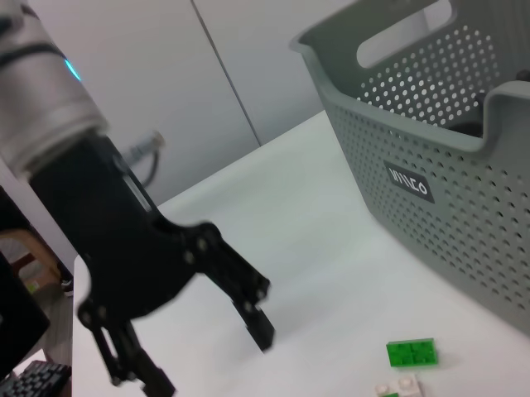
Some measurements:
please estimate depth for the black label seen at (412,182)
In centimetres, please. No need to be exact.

approximately 35 centimetres

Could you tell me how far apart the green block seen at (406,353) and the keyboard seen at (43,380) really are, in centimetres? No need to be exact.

approximately 73 centimetres

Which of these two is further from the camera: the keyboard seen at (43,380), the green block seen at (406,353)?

the keyboard

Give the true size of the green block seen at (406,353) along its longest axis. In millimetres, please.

approximately 32 millimetres

